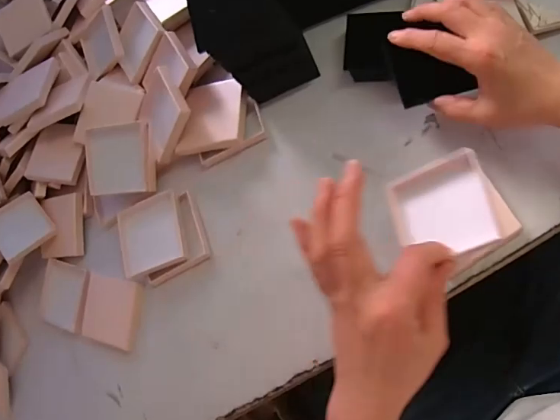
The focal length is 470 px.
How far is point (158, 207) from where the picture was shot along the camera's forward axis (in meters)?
0.484

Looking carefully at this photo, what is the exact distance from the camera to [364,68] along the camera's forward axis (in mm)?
463

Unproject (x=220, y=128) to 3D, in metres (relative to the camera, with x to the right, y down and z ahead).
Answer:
(-0.063, -0.085, 0.482)

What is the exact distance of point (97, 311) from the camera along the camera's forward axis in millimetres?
506

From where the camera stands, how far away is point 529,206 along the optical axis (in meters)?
0.379

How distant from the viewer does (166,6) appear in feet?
1.749

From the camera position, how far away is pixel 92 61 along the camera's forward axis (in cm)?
57.7

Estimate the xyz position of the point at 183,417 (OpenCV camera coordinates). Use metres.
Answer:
(-0.108, 0.210, 0.452)

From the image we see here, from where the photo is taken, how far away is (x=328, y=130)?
468mm

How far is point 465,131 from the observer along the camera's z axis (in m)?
0.420

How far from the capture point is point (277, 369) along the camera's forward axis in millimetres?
434

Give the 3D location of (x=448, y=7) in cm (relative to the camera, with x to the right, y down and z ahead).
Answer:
(13.4, -17.8, 35.7)
